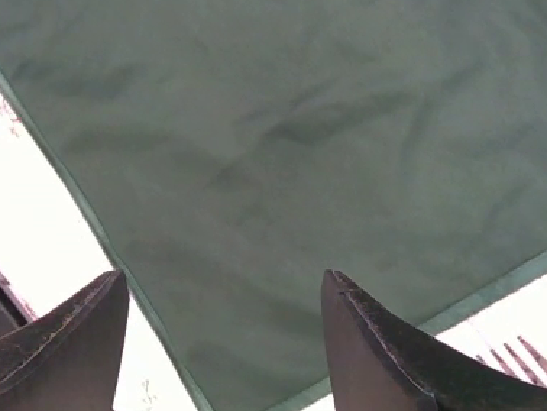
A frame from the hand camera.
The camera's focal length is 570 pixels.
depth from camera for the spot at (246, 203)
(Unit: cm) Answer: 27.9
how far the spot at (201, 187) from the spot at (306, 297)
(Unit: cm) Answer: 7.6
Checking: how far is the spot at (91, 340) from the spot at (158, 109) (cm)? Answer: 19.7
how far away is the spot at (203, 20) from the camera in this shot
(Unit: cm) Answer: 28.0
